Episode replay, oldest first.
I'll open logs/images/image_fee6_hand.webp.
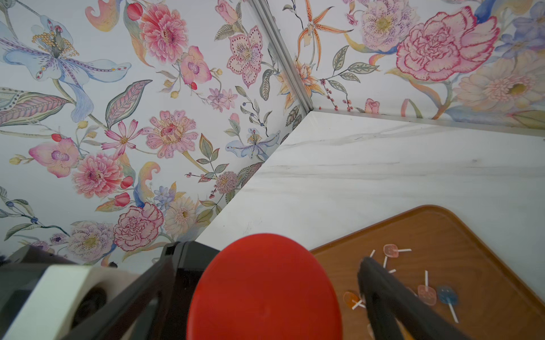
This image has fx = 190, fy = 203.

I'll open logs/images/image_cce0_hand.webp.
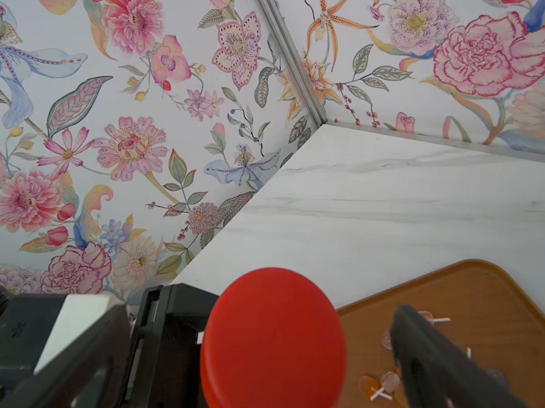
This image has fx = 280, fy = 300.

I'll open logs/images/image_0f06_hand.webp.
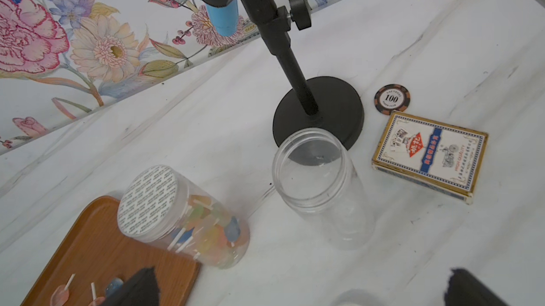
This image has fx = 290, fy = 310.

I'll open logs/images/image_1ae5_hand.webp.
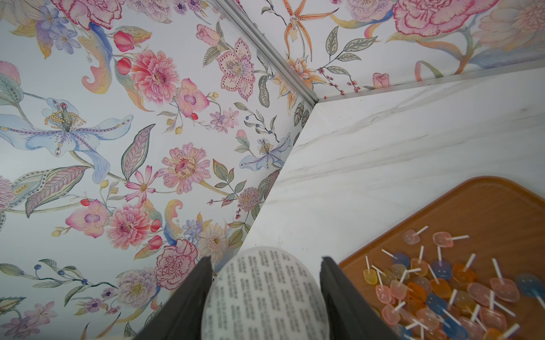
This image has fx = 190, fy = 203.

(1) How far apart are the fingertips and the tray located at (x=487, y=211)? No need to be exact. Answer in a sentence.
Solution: The gap between the jaw tips and the tray located at (x=487, y=211) is about 14 inches.
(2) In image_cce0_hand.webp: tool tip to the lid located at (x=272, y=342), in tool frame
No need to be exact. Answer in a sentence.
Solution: The fingertips will meet the lid located at (x=272, y=342) after a gripper-frame move of 0 inches right, 1 inch down and 0 inches forward.
